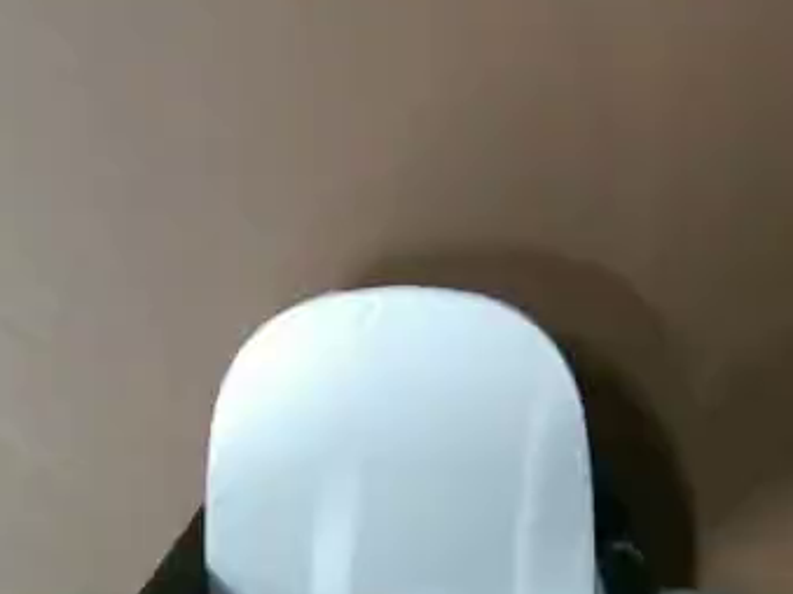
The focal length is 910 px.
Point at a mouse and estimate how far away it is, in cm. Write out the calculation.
Position in the image: (398, 506)
Edge pixels: (207, 529), (592, 529)
Size in the image = 592 − 207 = 385 px
Real size ≈ 5.8 cm
Depth = focal length × real size ÷ size in the image = 910 × 5.8 ÷ 385 = 13.7 cm
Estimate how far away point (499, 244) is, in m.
0.151
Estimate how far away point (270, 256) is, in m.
0.151
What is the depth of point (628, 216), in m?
0.150
